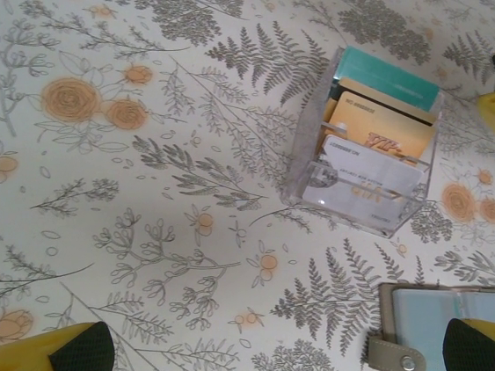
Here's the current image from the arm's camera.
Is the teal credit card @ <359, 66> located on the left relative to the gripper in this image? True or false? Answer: false
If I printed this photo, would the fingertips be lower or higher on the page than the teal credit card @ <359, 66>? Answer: In the photo, the fingertips appear lower than the teal credit card @ <359, 66>.
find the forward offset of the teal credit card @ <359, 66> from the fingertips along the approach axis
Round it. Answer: 23 centimetres along the approach axis.
